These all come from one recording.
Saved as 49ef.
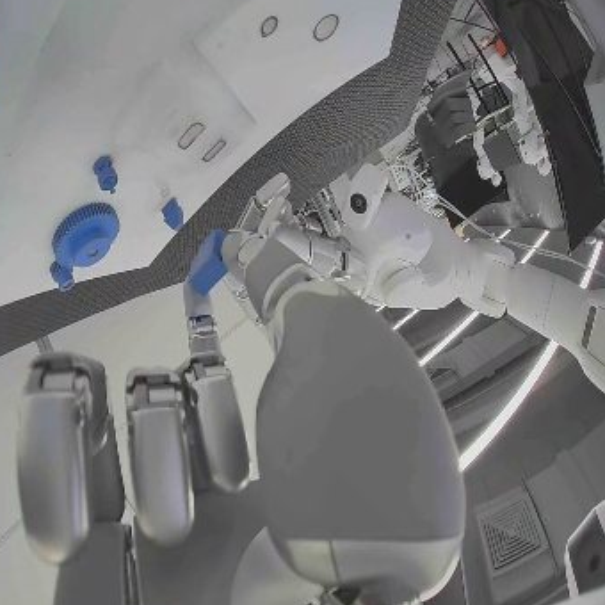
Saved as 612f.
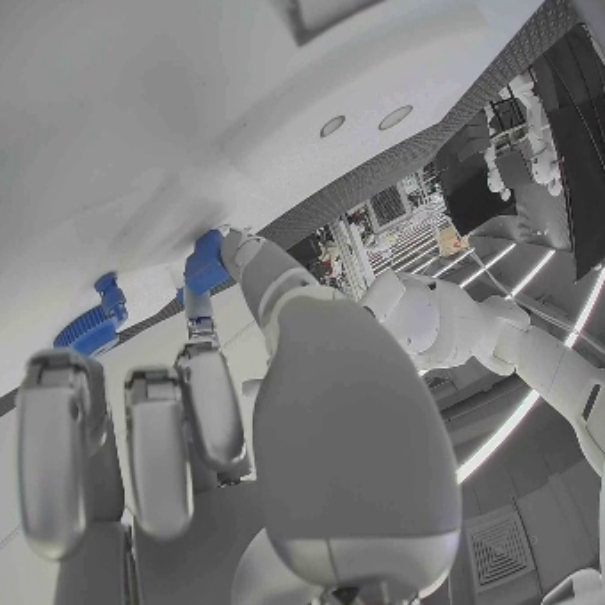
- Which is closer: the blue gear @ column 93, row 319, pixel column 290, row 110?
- Pixel column 290, row 110 is closest.
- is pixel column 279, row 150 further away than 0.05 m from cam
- yes
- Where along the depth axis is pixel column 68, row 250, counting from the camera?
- It's about 0.063 m away.
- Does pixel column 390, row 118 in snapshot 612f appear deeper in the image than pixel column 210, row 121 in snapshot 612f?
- yes
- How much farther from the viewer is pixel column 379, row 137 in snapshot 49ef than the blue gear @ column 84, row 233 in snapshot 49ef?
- My estimate is 0.364 m.
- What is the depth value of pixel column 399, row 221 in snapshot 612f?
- The camera is 2.354 m from pixel column 399, row 221 in snapshot 612f.
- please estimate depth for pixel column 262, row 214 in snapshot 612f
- Roughly 0.188 m.
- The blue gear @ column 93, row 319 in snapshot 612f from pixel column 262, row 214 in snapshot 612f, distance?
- Close to 0.142 m.
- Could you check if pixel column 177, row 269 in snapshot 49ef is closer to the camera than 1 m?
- yes
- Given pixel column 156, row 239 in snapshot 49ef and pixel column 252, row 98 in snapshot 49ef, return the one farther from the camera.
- Pixel column 156, row 239 in snapshot 49ef lies farther out.
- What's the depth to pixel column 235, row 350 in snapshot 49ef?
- 1.262 m.
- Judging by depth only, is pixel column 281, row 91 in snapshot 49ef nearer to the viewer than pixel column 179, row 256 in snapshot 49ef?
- yes
